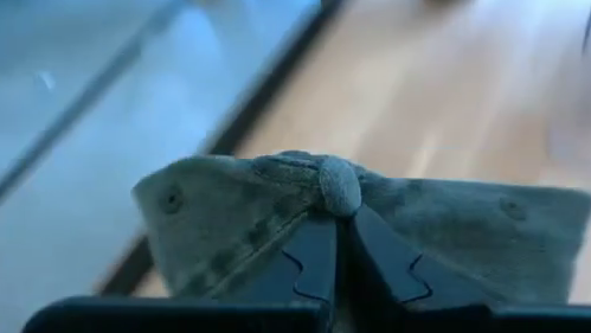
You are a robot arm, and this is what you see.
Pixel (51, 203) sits 58.1 inches from the camera.
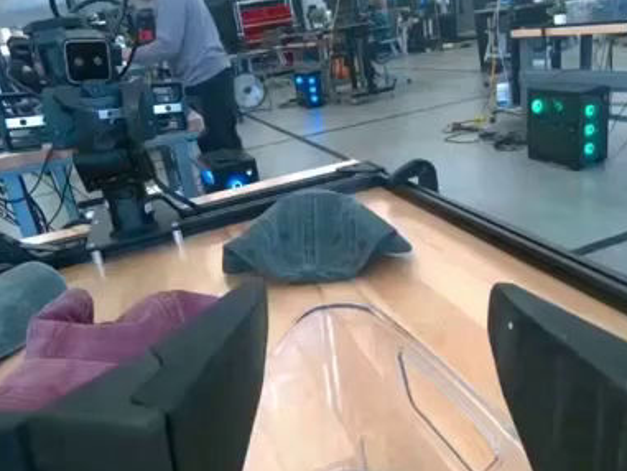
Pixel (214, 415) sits 2.9 inches from the camera.
